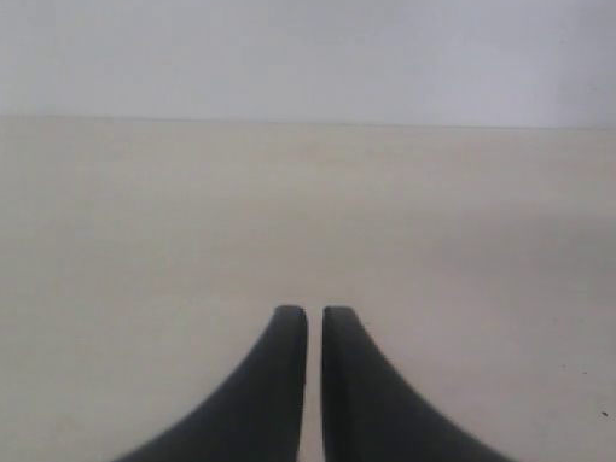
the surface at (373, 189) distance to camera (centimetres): 54.9
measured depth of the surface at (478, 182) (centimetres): 55.6
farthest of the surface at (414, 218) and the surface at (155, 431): surface at (414, 218)
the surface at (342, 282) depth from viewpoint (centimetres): 43.4
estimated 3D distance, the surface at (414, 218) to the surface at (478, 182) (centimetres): 9.3
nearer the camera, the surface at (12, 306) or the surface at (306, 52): surface at (12, 306)
